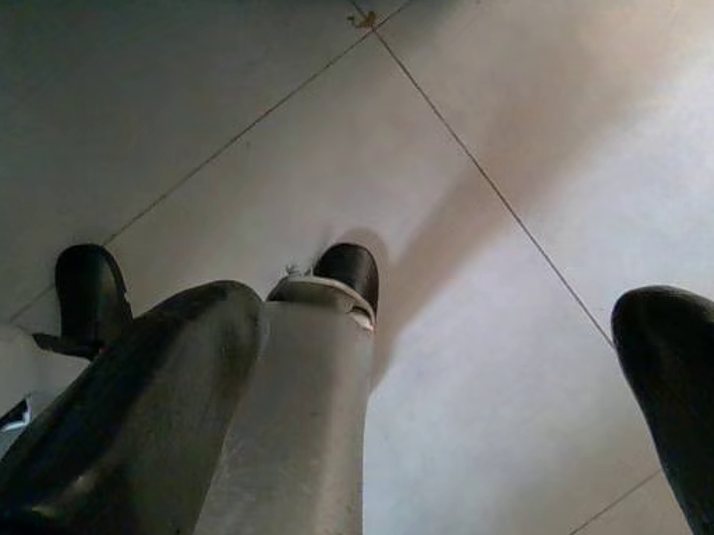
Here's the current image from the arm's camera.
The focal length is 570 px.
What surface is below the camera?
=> It is a pale floor with large tiles.
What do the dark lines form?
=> The thin dark lines form a grid of seams that cross at a corner near the top.
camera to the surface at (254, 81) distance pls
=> 593 mm.
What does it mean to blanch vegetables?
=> Boil briefly, then chill in ice water.
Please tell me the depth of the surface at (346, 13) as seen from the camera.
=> 581 mm.
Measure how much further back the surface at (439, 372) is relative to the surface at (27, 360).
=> 212 mm.
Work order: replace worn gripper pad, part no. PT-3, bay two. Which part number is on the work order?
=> The part number is PT-3.
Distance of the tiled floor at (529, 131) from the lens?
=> 580 mm.
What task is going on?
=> No clear task is going on; the camera is just pointing down with nothing being handled.
